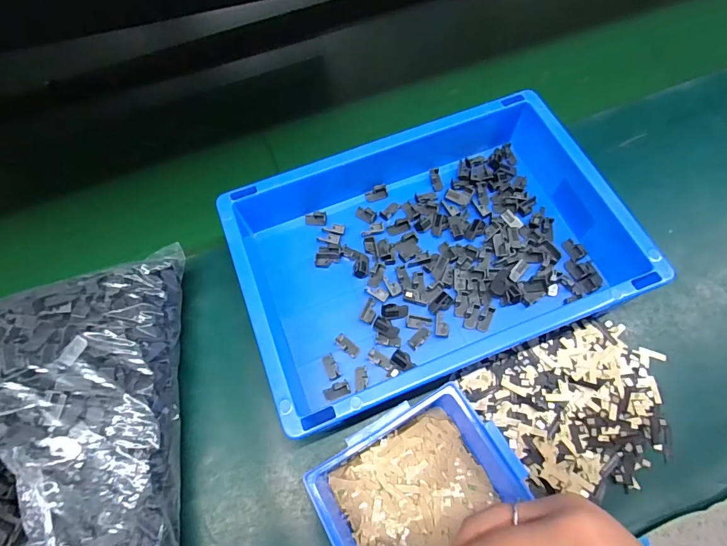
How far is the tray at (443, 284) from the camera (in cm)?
35.6
